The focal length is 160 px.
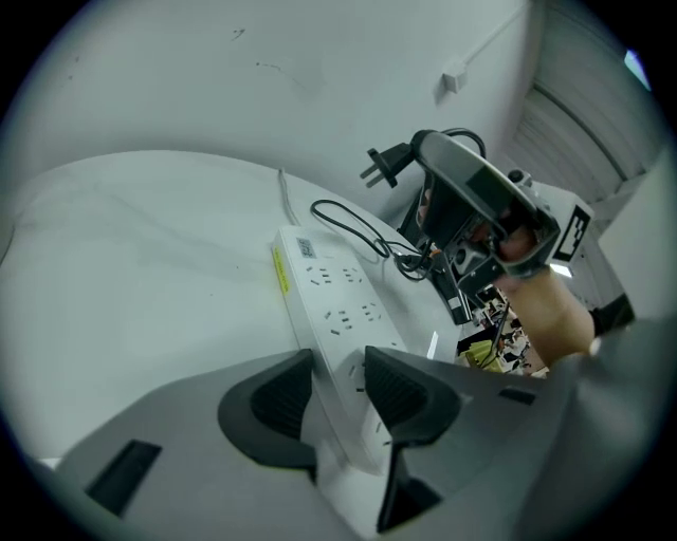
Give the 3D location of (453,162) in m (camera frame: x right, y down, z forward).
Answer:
(0.078, -0.074, 0.083)

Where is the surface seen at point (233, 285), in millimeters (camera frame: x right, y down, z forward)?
(-88, 13, 119)

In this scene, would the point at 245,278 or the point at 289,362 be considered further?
the point at 245,278

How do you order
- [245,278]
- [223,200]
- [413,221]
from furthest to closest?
[413,221] > [223,200] > [245,278]

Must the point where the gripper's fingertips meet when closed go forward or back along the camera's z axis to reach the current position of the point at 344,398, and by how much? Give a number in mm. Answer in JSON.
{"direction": "back", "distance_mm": 22}

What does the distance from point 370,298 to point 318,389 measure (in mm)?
84

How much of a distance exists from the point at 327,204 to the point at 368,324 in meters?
0.291

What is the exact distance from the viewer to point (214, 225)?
0.454ft

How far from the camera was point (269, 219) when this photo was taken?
0.195 meters

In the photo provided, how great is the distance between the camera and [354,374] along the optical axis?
9.9 centimetres

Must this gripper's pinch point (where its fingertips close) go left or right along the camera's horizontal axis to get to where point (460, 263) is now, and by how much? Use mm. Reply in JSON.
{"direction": "right", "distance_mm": 123}

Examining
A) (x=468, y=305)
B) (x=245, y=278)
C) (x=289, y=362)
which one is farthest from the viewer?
(x=468, y=305)

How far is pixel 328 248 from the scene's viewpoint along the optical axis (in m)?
0.154

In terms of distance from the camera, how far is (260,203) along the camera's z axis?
20.3 centimetres

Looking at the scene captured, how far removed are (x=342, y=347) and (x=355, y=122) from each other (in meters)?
0.504

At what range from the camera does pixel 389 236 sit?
18.95 inches

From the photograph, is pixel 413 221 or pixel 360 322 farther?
pixel 413 221

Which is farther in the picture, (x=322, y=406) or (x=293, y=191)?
(x=293, y=191)

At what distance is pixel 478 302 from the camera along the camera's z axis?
0.151 meters

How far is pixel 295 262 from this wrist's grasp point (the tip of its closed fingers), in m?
0.080

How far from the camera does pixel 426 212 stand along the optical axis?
0.149m

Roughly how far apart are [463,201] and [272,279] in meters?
0.189

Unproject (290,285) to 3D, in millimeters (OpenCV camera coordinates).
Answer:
(-40, 13, 127)

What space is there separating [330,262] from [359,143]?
0.456 metres

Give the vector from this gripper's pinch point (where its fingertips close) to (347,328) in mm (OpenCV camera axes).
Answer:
(-2, -10, 5)

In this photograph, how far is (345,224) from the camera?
1.075ft
